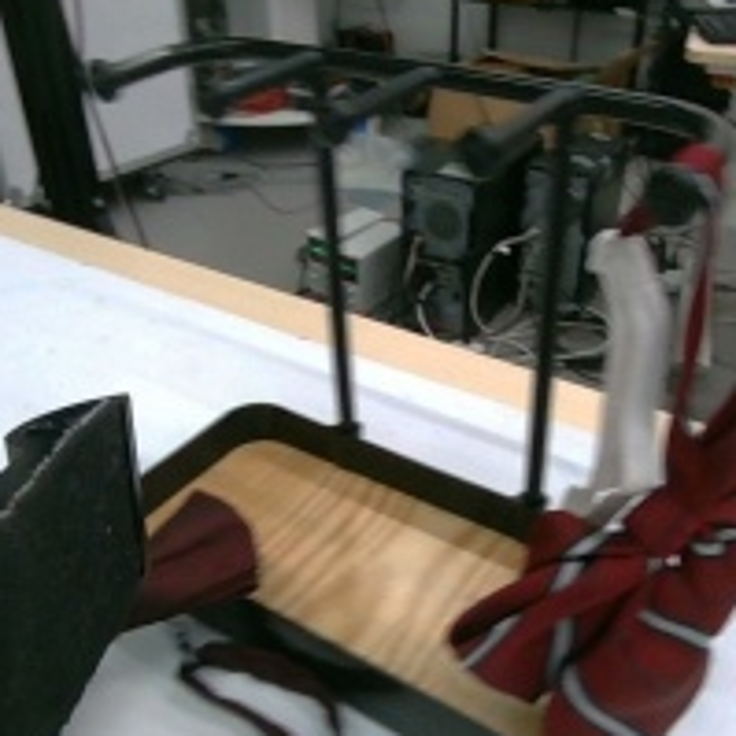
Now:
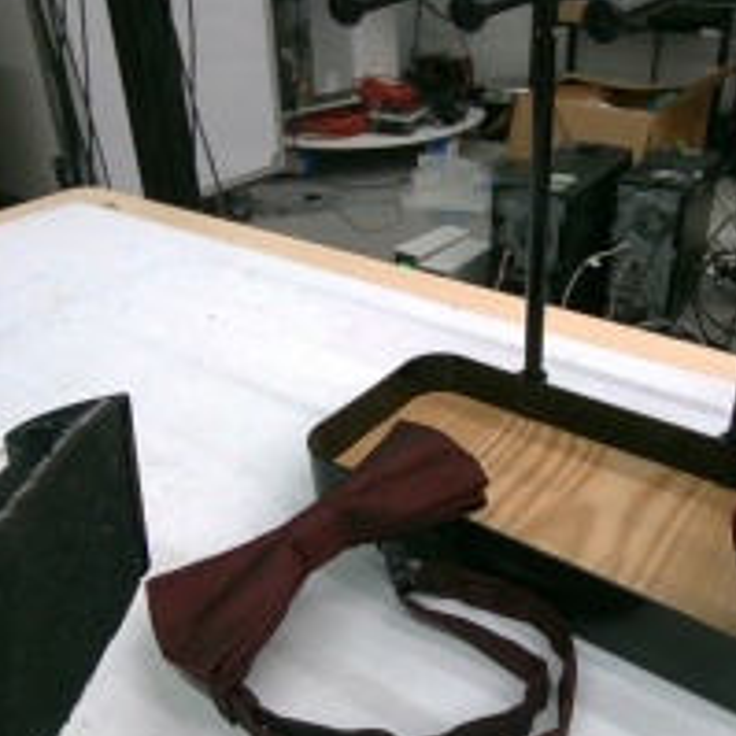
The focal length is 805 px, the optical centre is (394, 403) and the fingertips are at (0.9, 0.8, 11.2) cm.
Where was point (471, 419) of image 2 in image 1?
[288, 472]
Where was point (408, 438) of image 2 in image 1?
[198, 510]
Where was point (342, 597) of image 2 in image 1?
[131, 673]
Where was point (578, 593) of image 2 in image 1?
[356, 672]
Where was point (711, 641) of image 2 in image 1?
[465, 728]
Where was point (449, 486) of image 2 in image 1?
[226, 568]
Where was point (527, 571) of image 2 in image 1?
[308, 647]
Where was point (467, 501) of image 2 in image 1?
[244, 583]
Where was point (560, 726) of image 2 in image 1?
out of view
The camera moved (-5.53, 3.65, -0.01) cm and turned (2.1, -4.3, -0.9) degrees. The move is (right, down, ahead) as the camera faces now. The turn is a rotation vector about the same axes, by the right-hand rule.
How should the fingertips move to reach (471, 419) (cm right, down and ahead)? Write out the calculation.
Match in image 1: (288, 472)
Lens distortion: small
Without the rotation = (288, 472) rotated by (-2.1, 4.3, 0.9) degrees = (347, 500)
Disparity in x = 347 - 471 = -124 px
Pixels from centre = 347 - 394 = -47 px
Depth = (focal length * move right - pixels from centre * move ahead) / disparity = (805 * (-5.53) - (-47) * (-0.01)) / (-124) = (-4451.65 - 0.47) / (-124) = -4452.12 / (-124) = 35.9 cm
Right of the camera = (x - centre x) * depth / focal length = (471 - 394) * 35.9 / 805 = 3.4 cm
Down from the camera = (y - centre y) * depth / focal length = (419 - 403) * 35.9 / 805 = 0.7 cm
From the fingertips = (right, down, depth) - fingertips = (3.4, 0.7, 35.9) - (0.9, 0.8, 11.2) = (2.5, -0.1, 24.7) cm
Would the fingertips close on that exact spot? no
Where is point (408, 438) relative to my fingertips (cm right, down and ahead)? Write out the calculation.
Match in image 1: (198, 510)
Lens distortion: small
Without the rotation = (198, 510) rotated by (-2.1, 4.3, 0.9) degrees = (258, 536)
Disparity in x = 258 - 408 = -150 px
Pixels from centre = 258 - 394 = -136 px
Depth = (focal length * move right - pixels from centre * move ahead) / disparity = (805 * (-5.53) - (-136) * (-0.01)) / (-150) = (-4451.65 - 1.36) / (-150) = -4453.01 / (-150) = 29.7 cm
Right of the camera = (x - centre x) * depth / focal length = (408 - 394) * 29.7 / 805 = 0.5 cm
Down from the camera = (y - centre y) * depth / focal length = (438 - 403) * 29.7 / 805 = 1.3 cm
From the fingertips = (right, down, depth) - fingertips = (0.5, 1.3, 29.7) - (0.9, 0.8, 11.2) = (-0.4, 0.5, 18.5) cm
Would the fingertips close on that exact spot? no
